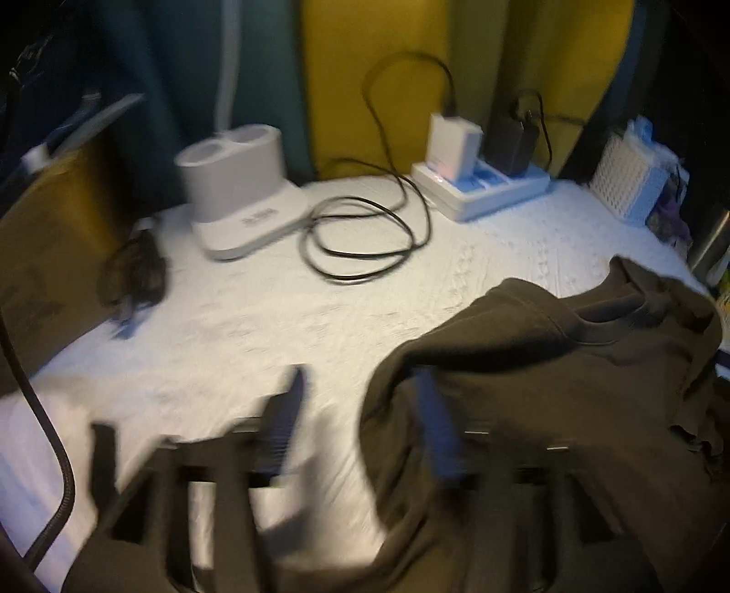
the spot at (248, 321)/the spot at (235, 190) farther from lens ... the spot at (235, 190)
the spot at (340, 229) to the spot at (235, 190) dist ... 100 mm
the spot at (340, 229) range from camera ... 231 mm
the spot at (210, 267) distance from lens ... 200 mm
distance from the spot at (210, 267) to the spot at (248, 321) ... 68 mm
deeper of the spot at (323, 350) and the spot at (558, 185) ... the spot at (558, 185)
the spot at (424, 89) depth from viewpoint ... 198 mm
